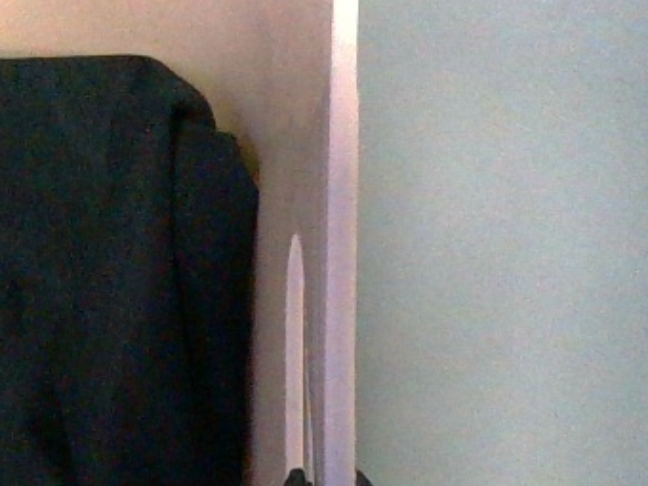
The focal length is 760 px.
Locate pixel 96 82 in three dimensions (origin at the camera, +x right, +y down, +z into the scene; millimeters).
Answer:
(-69, -48, 229)

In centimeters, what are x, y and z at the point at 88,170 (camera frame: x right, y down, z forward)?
(-7.1, -2.2, 22.6)

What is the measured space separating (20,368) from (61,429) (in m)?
0.025

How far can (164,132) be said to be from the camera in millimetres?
216

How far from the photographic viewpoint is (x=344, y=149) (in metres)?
0.090

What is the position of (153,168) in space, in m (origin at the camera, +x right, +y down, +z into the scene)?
(-0.048, -0.021, 0.212)

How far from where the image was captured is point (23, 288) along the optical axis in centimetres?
22.9

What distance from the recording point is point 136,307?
20.1cm

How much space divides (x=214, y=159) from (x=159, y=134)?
0.017 metres

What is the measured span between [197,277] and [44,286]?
50mm

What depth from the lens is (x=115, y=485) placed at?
193 mm

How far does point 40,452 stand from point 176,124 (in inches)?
3.99

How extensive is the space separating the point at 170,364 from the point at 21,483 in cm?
5.5

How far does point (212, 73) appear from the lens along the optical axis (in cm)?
24.2

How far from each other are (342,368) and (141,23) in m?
0.181

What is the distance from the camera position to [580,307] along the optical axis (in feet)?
1.203

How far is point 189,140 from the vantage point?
0.716 ft

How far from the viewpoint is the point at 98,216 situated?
222 mm
